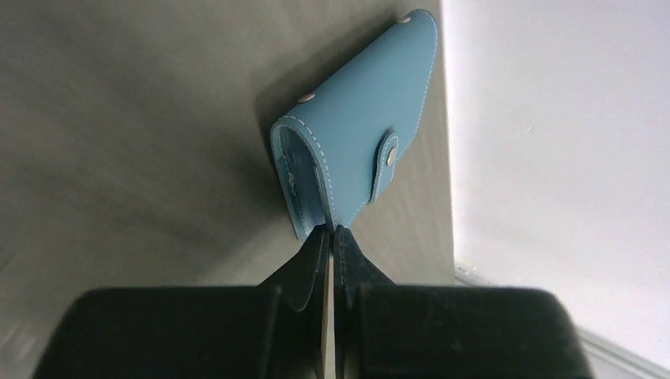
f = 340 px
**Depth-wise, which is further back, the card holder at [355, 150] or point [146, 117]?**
The card holder at [355, 150] is further away.

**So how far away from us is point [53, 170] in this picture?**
About 7.2 cm.

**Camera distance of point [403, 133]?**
Around 16.9 cm.

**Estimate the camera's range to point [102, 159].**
The depth is 7.9 cm.

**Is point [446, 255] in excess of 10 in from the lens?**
yes

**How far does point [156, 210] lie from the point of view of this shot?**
It's roughly 9.6 cm from the lens.

